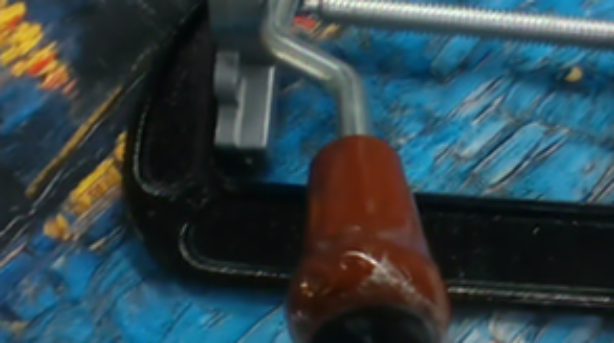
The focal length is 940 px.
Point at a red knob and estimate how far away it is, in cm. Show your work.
Location: (365, 306)
Edge pixels: (292, 283), (423, 239)
Apparent size = √((423 − 292)² + (283 − 239)²) = 138 px
Physical size ≈ 3.4 cm
Distance from the camera = focal length × physical size ÷ apparent size = 940 × 3.4 ÷ 138 = 23.2 cm
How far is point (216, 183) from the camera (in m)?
0.401
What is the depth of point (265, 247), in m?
0.392
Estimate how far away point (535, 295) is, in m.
0.383
